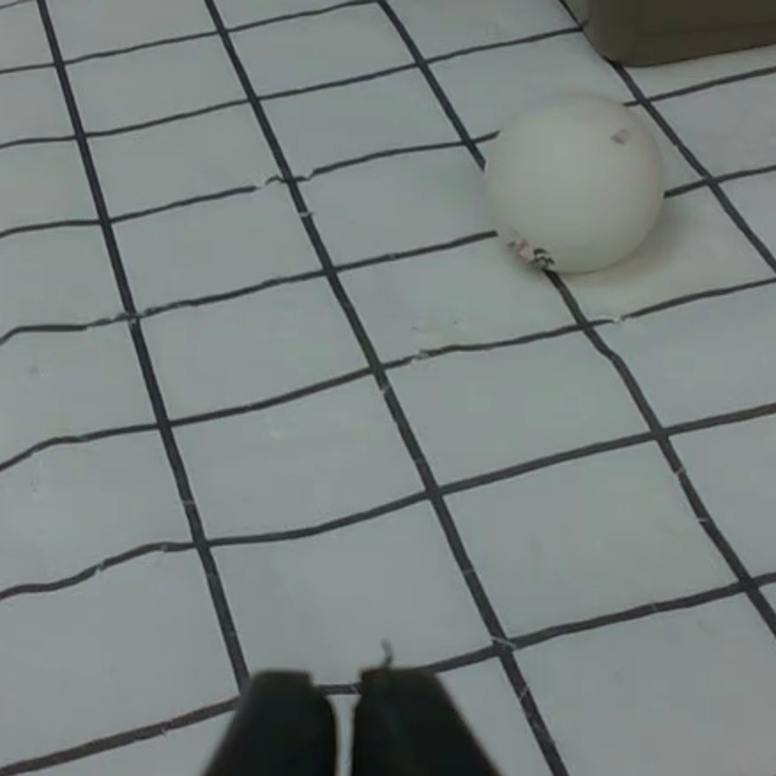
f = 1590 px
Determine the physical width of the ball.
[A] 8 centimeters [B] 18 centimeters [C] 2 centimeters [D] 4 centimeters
[D]
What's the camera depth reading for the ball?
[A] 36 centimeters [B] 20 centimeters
[A]
